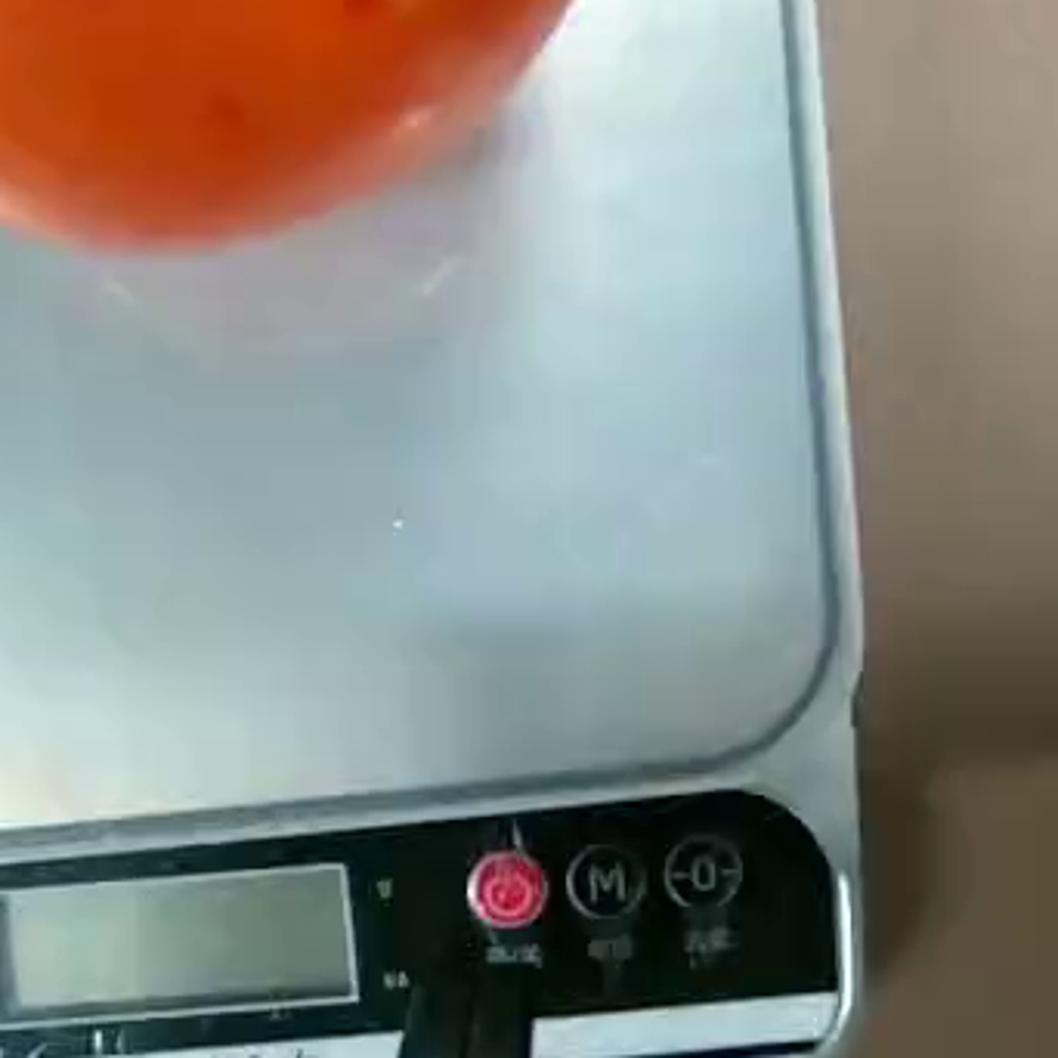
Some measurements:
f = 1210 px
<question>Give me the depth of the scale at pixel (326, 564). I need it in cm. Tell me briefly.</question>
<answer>The depth of the scale at pixel (326, 564) is 15.8 cm.</answer>
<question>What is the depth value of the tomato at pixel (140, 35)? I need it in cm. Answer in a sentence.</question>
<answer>From the lens, the tomato at pixel (140, 35) is about 9.5 cm away.</answer>
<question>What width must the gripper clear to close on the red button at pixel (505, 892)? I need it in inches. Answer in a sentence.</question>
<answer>To grasp the red button at pixel (505, 892), the gripper must open about 0.5 in.</answer>
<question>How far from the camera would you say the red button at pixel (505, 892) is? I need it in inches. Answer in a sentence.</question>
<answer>Seen from the camera, the red button at pixel (505, 892) lies at a depth of 7.1 in.</answer>
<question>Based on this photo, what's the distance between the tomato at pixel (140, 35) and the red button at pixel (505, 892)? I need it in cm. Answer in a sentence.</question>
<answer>From the tomato at pixel (140, 35) to the red button at pixel (505, 892) it is 12.3 cm.</answer>
